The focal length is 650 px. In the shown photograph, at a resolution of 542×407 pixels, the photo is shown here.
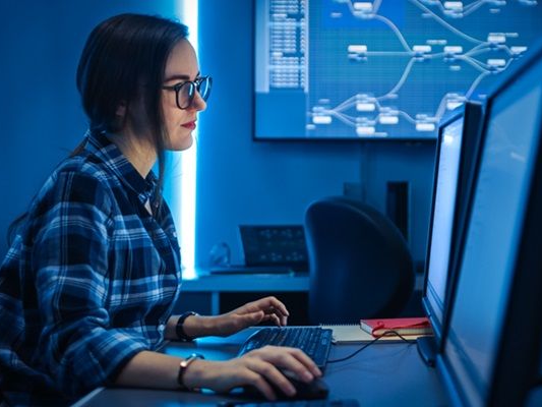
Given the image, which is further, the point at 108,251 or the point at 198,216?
the point at 198,216

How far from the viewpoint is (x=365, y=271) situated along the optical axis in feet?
6.80

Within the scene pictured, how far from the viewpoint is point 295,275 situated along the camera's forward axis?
270cm

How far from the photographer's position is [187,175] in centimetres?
323

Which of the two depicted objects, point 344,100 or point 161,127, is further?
point 344,100

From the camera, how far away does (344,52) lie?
10.4 ft

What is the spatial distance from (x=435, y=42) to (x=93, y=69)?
90.3 inches

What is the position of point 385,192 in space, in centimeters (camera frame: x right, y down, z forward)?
(57, -5, 323)

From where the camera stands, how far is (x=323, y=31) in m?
3.16

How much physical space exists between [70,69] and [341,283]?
182 centimetres

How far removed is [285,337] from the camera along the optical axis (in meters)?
1.26

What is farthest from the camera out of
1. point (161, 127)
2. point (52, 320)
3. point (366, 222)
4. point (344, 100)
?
point (344, 100)

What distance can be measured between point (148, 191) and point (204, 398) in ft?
1.61

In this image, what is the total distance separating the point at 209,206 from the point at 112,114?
6.53ft

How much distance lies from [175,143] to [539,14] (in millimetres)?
2502

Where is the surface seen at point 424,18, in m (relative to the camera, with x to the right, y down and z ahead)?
(0.74, -0.89, 3.16)

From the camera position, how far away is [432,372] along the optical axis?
1.04 m

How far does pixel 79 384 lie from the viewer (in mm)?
964

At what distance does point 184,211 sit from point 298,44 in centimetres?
98

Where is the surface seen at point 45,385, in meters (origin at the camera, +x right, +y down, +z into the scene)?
(-0.37, 0.30, 1.08)

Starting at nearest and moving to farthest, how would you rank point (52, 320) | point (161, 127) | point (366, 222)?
point (52, 320) < point (161, 127) < point (366, 222)

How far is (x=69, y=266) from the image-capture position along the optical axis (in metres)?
0.97

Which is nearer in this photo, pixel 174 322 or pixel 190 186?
pixel 174 322
